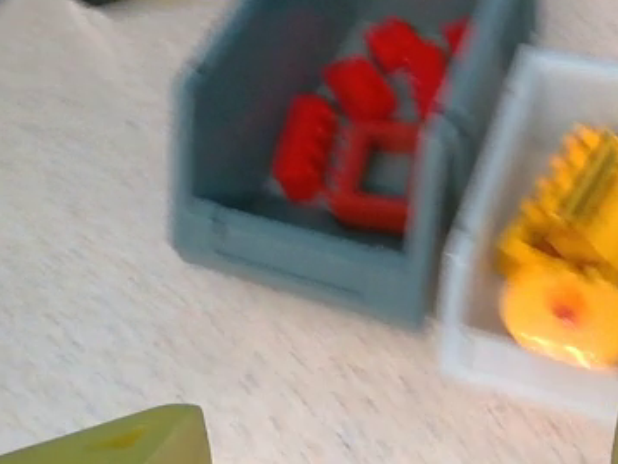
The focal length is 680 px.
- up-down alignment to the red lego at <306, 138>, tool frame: down: 0.090 metres
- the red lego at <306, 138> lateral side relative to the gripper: left
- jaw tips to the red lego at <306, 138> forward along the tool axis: 0.331 metres
